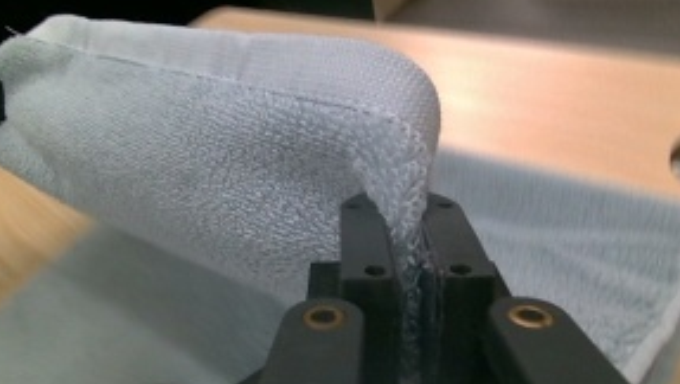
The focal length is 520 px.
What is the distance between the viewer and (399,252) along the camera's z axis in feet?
0.313

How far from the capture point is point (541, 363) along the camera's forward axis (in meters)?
0.061

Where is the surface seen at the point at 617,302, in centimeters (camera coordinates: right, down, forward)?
(11.8, 4.7, 21.6)

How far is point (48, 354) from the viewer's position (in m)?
0.300

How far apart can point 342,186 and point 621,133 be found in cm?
24.1

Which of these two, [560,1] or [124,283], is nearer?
[124,283]

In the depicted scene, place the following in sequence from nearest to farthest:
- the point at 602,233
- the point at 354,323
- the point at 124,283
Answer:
the point at 354,323, the point at 602,233, the point at 124,283

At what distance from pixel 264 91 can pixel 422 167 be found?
0.060 metres

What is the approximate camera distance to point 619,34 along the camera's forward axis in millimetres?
1459

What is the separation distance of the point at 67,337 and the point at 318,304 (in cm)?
29.0

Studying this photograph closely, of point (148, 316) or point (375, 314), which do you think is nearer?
point (375, 314)

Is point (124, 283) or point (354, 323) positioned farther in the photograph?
point (124, 283)

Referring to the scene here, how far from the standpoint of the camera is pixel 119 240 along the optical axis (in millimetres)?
361

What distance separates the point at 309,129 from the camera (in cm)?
12.7

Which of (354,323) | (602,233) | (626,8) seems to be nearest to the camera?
(354,323)

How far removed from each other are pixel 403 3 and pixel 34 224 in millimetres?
1870

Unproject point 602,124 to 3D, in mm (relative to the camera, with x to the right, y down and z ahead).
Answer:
(158, -41, 306)

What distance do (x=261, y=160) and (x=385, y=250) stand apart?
2.65 inches

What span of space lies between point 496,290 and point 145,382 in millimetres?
237

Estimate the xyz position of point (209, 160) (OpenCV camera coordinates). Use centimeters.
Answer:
(-4.1, -1.0, 16.5)

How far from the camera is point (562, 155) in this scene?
11.72 inches

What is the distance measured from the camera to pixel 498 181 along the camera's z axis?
27.2cm

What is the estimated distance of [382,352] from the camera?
0.261 feet
